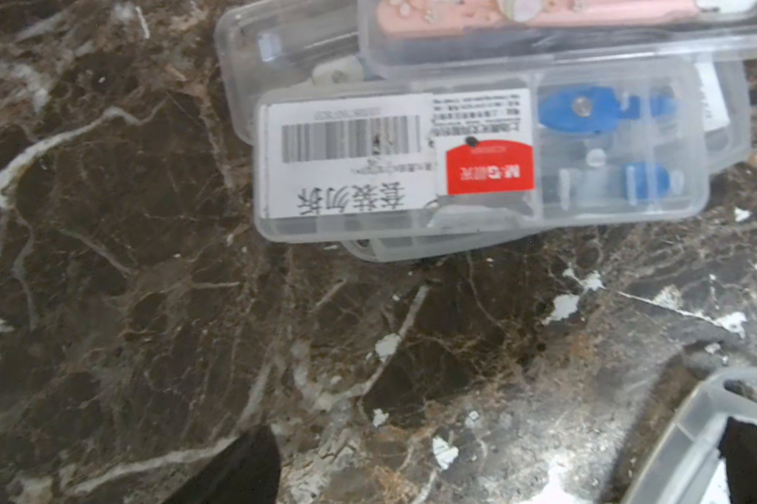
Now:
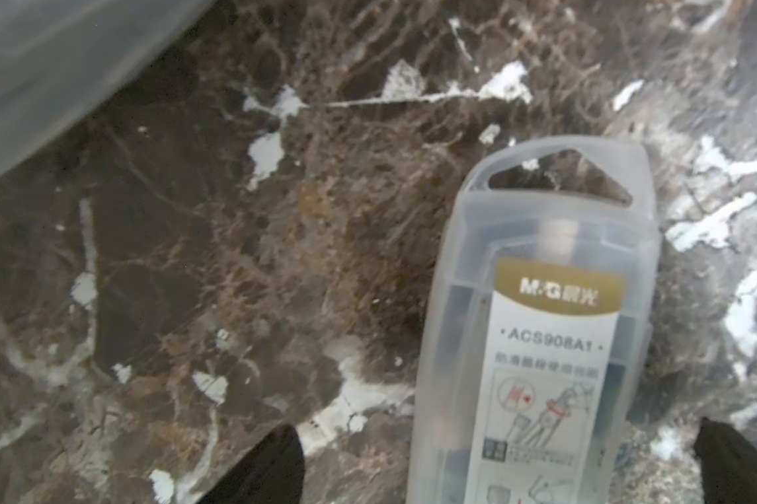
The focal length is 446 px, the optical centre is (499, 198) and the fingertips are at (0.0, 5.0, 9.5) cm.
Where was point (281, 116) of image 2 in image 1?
[585, 287]
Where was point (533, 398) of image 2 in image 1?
out of view
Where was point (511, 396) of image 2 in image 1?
out of view
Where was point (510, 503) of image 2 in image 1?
out of view
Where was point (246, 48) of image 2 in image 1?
[581, 241]
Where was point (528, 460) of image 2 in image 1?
out of view
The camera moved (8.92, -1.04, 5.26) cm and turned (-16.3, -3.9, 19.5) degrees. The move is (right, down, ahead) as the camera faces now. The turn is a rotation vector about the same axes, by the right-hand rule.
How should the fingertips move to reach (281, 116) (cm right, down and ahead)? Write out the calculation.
Same point in image 1: (585, 287)
Lens distortion: small
With the camera's turn undone = (585, 287) rotated by (16.3, 3.9, -19.5) degrees = (620, 122)
Shift in x = 620 - 281 = 339 px
Pixels from centre = 620 - 499 = 121 px
Depth = (focal length * move right - pixels from centre * move ahead) / shift = (446 * 8.92 - 121 * 5.26) / 339 = (3978.32 - 636.46) / 339 = 3341.86 / 339 = 9.9 cm
Right of the camera = (x - centre x) * depth / focal length = (281 - 499) * 9.9 / 446 = -4.8 cm
Down from the camera = (y - centre y) * depth / focal length = (116 - 198) * 9.9 / 446 = -1.8 cm
From the fingertips = (right, down, depth) - fingertips = (-4.8, -1.8, 9.9) - (0.0, 5.0, 9.5) = (-4.8, -6.8, 0.4) cm
Between the fingers? no
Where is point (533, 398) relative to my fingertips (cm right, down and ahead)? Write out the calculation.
Same point in image 1: out of view, so can't triangulate
Depth ~ 9.1 cm
Right of the camera ~ 0.7 cm
Down from the camera ~ 3.8 cm
From the fingertips = (right, down, depth) - fingertips = (0.7, 3.8, 9.1) - (0.0, 5.0, 9.5) = (0.7, -1.2, -0.4) cm
Between the fingers? maybe
